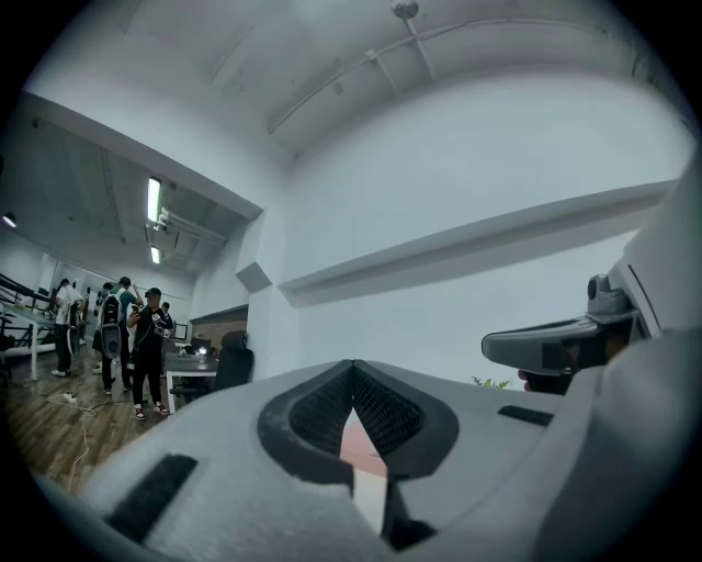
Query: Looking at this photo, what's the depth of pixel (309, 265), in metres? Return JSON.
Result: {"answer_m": 0.968}
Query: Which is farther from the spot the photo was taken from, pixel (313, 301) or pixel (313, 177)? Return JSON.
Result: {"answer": "pixel (313, 177)"}
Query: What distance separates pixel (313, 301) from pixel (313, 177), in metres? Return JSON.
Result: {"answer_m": 1.069}
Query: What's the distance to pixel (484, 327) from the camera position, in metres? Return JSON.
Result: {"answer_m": 0.534}
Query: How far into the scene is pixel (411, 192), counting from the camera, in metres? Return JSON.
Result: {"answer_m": 0.707}
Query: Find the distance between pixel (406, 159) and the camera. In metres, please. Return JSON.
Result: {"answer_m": 0.782}
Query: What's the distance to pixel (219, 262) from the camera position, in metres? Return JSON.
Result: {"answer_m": 2.594}
